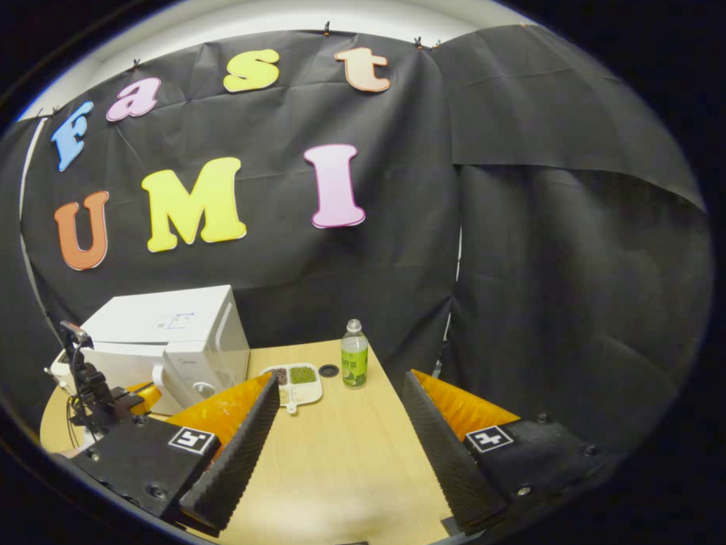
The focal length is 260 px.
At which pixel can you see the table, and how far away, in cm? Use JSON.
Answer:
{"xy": [337, 462], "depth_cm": 34.6}

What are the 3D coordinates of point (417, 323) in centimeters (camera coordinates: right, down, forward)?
(22.4, 23.1, 98.9)

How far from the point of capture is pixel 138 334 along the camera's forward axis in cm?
34.5

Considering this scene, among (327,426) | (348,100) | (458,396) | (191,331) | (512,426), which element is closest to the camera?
(512,426)

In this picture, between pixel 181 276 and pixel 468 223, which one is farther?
pixel 468 223

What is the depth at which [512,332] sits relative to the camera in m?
0.693

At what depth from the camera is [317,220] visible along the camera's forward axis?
0.769 meters

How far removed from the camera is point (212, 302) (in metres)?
0.517

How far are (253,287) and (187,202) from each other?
397 mm

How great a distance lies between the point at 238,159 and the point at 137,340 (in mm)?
647

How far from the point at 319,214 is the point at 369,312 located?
1.420 ft

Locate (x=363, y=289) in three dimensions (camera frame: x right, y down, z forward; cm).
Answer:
(0.4, 6.7, 88.4)

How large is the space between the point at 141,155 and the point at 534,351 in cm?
144.8

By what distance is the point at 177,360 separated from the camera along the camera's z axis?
1.091 ft

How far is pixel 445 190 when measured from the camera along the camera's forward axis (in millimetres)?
821

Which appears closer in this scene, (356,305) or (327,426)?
(327,426)

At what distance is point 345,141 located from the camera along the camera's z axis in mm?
711

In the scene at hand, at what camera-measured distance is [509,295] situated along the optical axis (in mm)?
702
